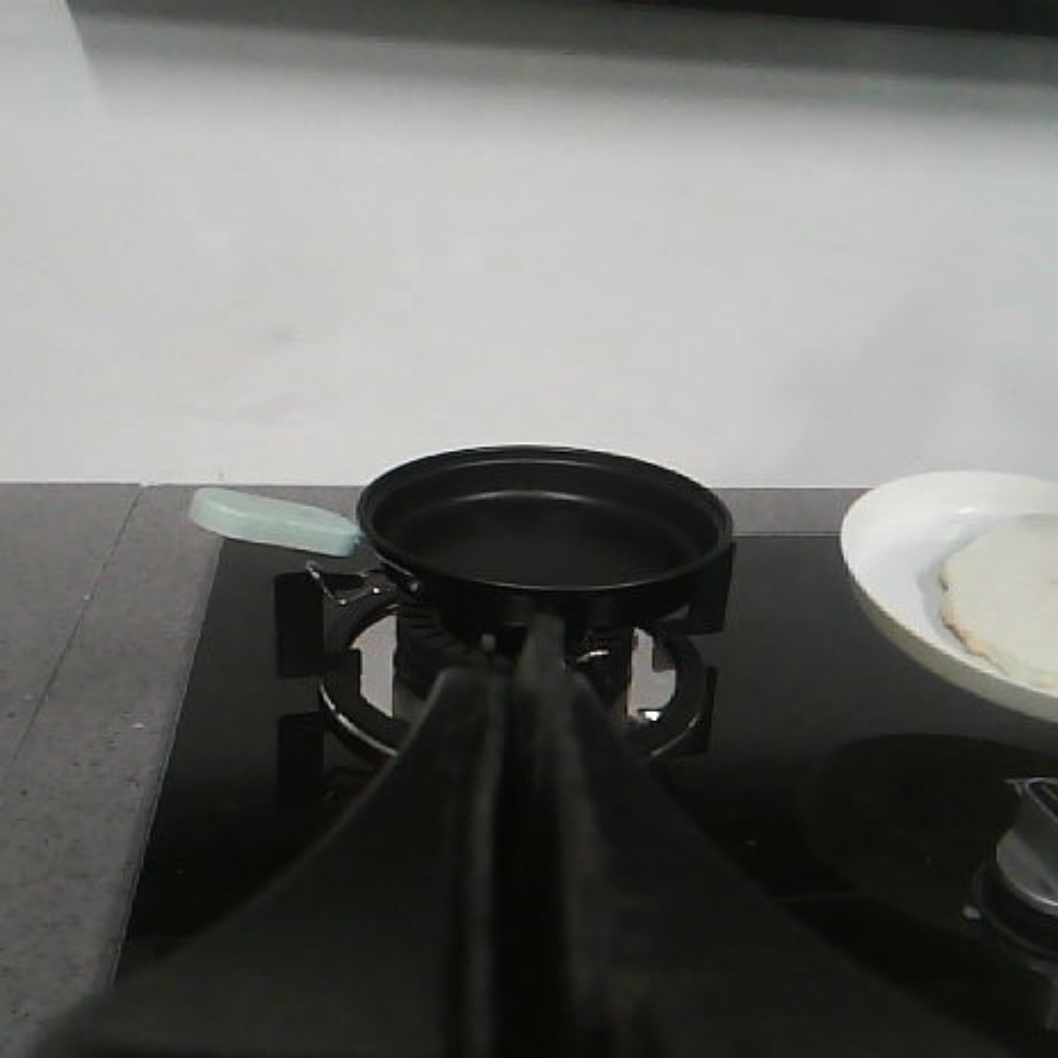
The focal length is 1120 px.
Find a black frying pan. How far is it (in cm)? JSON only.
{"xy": [493, 534], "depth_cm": 54.0}
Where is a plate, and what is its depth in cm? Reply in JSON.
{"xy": [904, 525], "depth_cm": 53.0}
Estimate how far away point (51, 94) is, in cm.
63.6
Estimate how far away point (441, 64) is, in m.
0.66
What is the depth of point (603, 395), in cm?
76.8
